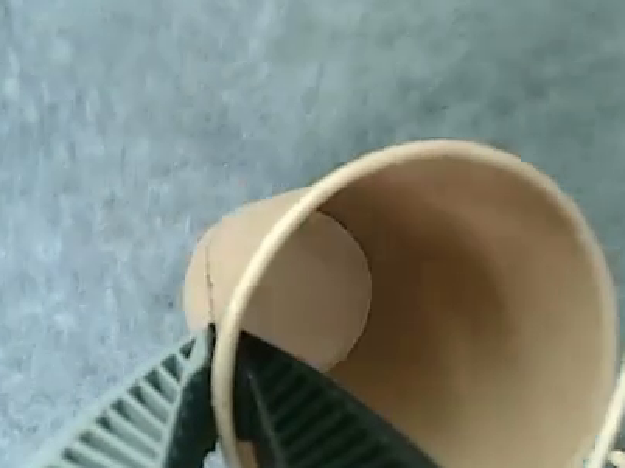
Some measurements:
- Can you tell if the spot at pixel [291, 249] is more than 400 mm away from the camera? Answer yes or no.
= No.
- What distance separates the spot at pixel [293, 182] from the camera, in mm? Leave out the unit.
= 244
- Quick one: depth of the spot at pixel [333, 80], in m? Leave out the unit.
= 0.242
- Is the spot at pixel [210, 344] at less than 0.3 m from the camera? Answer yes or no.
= Yes.
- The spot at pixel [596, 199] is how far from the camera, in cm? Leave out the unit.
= 24.1
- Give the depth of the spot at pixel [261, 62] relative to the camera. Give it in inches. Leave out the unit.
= 9.5
